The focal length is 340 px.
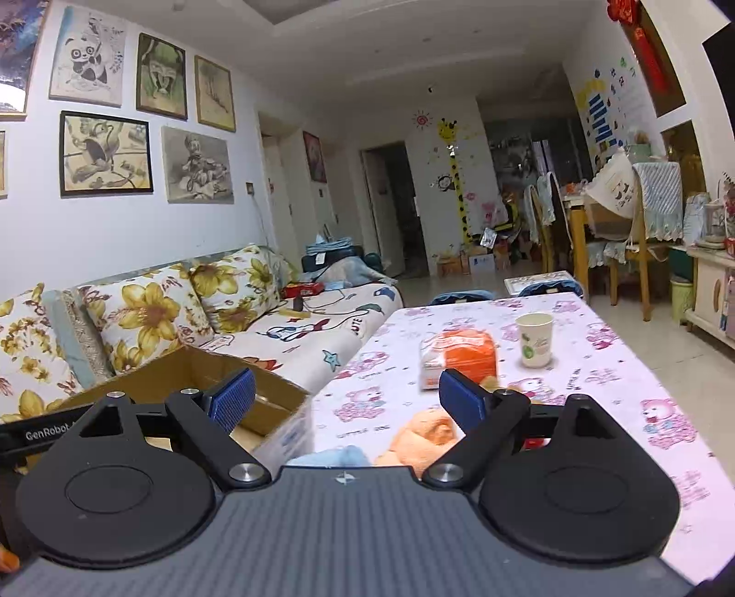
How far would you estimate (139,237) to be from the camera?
1504 mm

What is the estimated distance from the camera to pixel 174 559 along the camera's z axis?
37mm

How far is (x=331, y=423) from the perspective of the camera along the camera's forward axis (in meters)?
0.475

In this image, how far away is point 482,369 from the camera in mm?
459

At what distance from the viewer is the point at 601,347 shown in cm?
46.9

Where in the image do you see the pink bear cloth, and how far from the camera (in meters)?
[620,391], 0.337 meters

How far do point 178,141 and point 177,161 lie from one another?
151mm

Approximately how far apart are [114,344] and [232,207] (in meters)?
1.396

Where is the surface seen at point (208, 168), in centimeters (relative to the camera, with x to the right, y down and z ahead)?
(-89.6, -91.6, 198.6)

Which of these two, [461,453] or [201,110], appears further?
[201,110]

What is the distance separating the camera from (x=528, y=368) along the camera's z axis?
481mm

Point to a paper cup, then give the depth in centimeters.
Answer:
(534, 339), 47.9 centimeters

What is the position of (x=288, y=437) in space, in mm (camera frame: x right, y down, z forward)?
(-53, 117, 299)

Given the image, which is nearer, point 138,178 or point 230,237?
point 138,178

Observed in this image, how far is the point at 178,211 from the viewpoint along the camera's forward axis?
1.745m

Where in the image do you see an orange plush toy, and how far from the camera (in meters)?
(423,436), 0.312 meters

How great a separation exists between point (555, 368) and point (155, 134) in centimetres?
212.0

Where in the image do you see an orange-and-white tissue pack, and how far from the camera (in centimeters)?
(460, 356), 47.4 centimeters

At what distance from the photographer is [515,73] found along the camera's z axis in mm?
2502

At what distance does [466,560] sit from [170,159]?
2157mm

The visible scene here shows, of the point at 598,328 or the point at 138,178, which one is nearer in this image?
the point at 598,328
